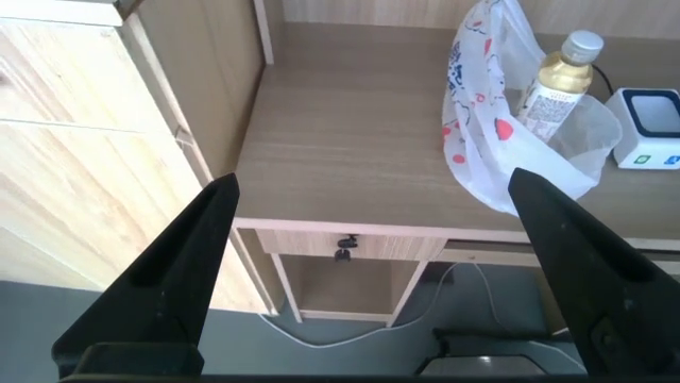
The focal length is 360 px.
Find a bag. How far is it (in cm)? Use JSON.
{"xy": [496, 56], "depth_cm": 45.5}
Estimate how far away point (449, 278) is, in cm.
113.8
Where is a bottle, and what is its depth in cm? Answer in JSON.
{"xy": [556, 90], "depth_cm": 43.5}
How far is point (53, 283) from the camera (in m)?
1.01
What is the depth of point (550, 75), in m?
0.43
